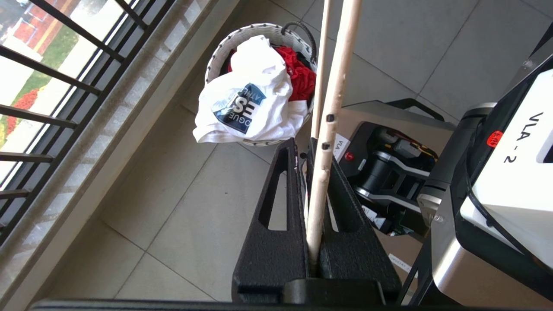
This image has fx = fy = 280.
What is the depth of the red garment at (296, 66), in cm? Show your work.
Physical span ≈ 16.8 cm
Opposite edges: (291, 48), (305, 99)
Apparent span = √((305 − 291)² + (99 − 48)²) = 53 px
Distance = focal length × physical span ÷ apparent span = 280 × 16.8 ÷ 53 = 88.8 cm
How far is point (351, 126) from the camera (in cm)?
93.3
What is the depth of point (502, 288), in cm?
29.0
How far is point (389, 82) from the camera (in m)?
1.18
